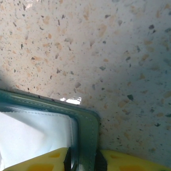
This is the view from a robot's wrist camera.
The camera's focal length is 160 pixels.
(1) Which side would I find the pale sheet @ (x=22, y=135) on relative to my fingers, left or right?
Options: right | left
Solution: left
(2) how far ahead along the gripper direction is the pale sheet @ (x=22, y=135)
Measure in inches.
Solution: 0.5 inches
